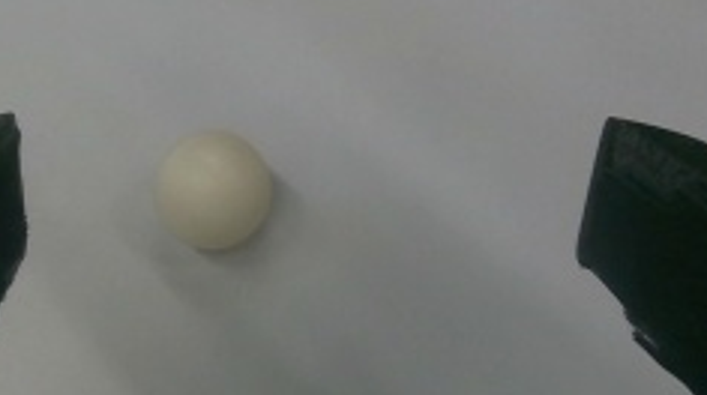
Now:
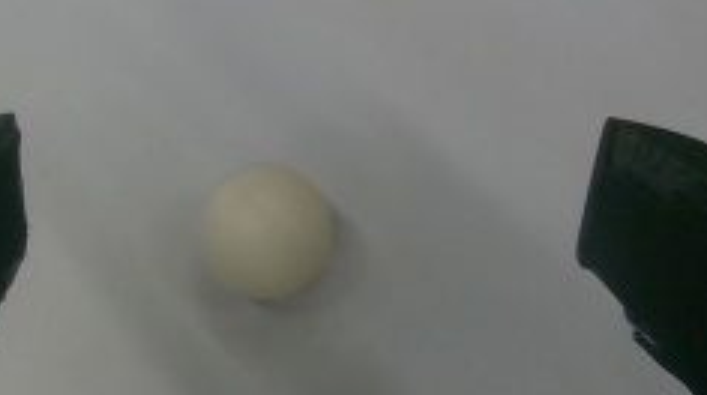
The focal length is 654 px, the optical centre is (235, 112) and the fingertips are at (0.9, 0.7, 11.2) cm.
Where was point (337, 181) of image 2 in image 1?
[281, 152]
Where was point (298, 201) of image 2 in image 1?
[240, 159]
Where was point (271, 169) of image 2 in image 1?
[217, 134]
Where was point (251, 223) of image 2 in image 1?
[199, 178]
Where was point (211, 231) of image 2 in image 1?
[166, 189]
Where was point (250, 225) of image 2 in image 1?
[198, 180]
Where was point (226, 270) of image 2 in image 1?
[178, 223]
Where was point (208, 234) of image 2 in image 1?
[163, 192]
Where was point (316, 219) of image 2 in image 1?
[258, 179]
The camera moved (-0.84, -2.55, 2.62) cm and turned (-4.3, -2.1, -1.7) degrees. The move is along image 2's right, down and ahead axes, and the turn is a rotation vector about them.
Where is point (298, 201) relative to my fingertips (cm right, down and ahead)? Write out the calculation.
Same point in image 1: (240, 159)
Lens distortion: small
Without the rotation = (240, 159) rotated by (4.3, 2.1, 1.7) degrees = (263, 110)
Disparity in y = 110 − 201 = -91 px
Pixels from centre = 110 − 112 = -2 px
Depth = (focal length × move down − pixels from centre × move ahead) ÷ disparity = (654 × (-2.55) − (-2) × 2.62) ÷ (-91) = (-1667.7 − (-5.24)) ÷ (-91) = -1662.46 ÷ (-91) = 18.3 cm
Right of the camera = (x − centre x) × depth ÷ focal length = (298 − 235) × 18.3 ÷ 654 = 1.8 cm
Down from the camera = (y − centre y) × depth ÷ focal length = (201 − 112) × 18.3 ÷ 654 = 2.5 cm
From the fingertips = (right, down, depth) − fingertips = (1.8, 2.5, 18.3) − (0.9, 0.7, 11.2) = (0.9, 1.8, 7.1) cm
Would closing now pinch that exact spot? no
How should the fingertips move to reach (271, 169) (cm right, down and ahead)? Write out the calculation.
Same point in image 1: (217, 134)
Lens distortion: small
Without the rotation = (217, 134) rotated by (4.3, 2.1, 1.7) degrees = (241, 85)
Disparity in y = 85 − 169 = -84 px
Pixels from centre = 85 − 112 = -27 px
Depth = (focal length × move down − pixels from centre × move ahead) ÷ disparity = (654 × (-2.55) − (-27) × 2.62) ÷ (-84) = (-1667.7 − (-70.74)) ÷ (-84) = -1596.96 ÷ (-84) = 19.0 cm
Right of the camera = (x − centre x) × depth ÷ focal length = (271 − 235) × 19.0 ÷ 654 = 1.0 cm
Down from the camera = (y − centre y) × depth ÷ focal length = (169 − 112) × 19.0 ÷ 654 = 1.7 cm
From the fingertips = (right, down, depth) − fingertips = (1.0, 1.7, 19.0) − (0.9, 0.7, 11.2) = (0.1, 1.0, 7.8) cm
Would closing now pinch that exact spot? no
